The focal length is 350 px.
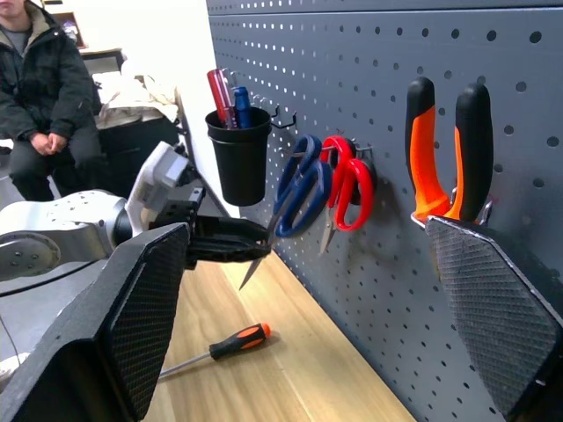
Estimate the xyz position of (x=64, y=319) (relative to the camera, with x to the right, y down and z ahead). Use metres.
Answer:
(-0.038, 0.019, 0.061)

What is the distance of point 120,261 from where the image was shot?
0.073 metres

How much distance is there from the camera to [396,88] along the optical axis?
0.852 feet

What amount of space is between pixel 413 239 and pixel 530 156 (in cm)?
11.9

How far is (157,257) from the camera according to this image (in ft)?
0.258

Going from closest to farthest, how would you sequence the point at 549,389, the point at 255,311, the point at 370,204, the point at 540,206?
the point at 549,389 < the point at 540,206 < the point at 370,204 < the point at 255,311

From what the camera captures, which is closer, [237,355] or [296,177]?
[296,177]

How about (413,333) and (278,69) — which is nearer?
(413,333)

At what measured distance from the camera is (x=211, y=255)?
0.340 meters

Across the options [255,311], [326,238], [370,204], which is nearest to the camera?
[370,204]

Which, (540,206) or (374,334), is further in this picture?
(374,334)

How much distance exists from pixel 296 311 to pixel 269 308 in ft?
0.129

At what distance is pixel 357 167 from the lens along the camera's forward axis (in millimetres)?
294

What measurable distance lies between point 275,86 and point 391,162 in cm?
21.9

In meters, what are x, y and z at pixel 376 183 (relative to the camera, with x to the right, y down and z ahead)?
(0.088, -0.025, 0.309)

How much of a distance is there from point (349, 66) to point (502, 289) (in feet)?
0.886

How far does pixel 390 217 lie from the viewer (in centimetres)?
30.8

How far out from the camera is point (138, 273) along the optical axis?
0.071 metres

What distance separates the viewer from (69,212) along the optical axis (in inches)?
13.48

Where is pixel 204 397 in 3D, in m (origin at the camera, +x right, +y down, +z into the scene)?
(-0.085, 0.218, 0.404)

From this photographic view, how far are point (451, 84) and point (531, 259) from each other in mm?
178

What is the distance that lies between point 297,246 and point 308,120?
0.225 m

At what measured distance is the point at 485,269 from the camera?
0.077 metres
